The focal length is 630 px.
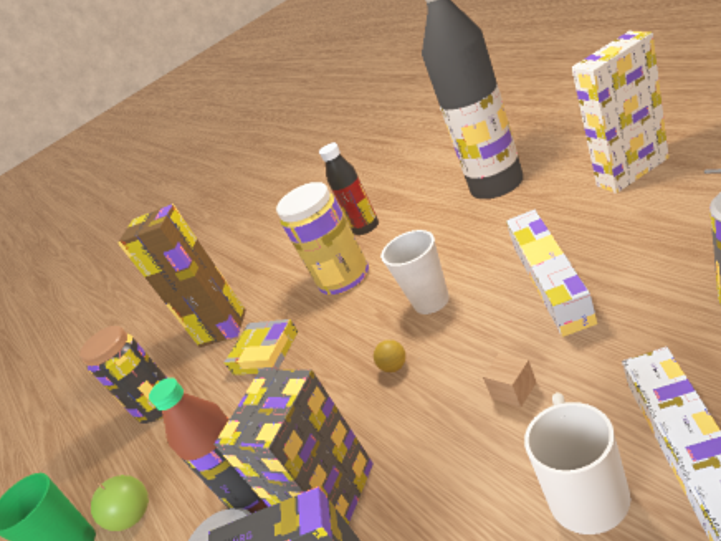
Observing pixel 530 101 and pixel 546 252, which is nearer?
pixel 546 252

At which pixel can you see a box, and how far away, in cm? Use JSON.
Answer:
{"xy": [551, 273], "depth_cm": 70.9}

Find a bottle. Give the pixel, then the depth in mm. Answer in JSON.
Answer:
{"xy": [348, 191], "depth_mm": 1011}

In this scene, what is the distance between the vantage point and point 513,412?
63.7cm

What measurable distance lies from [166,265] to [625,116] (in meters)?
0.650

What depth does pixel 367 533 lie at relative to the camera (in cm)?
59.4

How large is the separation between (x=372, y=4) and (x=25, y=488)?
209.3 centimetres

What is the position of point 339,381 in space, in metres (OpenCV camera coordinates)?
(-0.026, 0.140, 0.787)

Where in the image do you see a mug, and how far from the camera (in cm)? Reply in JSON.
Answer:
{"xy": [574, 447], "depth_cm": 54.0}

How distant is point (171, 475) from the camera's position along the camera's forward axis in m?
0.777

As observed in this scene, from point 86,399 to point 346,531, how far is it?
2.240ft

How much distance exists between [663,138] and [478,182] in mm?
263

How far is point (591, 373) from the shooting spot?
636mm

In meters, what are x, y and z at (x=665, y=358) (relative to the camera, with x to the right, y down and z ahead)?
(0.283, 0.081, 0.570)

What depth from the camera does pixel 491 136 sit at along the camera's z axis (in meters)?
0.923

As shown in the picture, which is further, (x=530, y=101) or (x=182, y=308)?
(x=530, y=101)

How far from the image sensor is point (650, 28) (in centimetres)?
123.1

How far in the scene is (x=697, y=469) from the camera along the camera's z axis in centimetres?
47.6

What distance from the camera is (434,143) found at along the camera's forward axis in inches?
48.21
